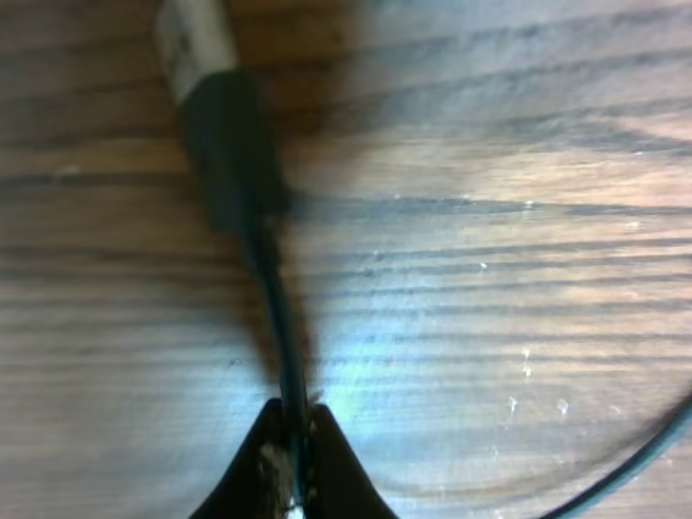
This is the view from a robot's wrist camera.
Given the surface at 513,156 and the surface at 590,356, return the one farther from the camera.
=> surface at 590,356
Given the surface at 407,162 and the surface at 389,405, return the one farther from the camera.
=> surface at 389,405
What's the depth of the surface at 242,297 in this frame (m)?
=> 0.092
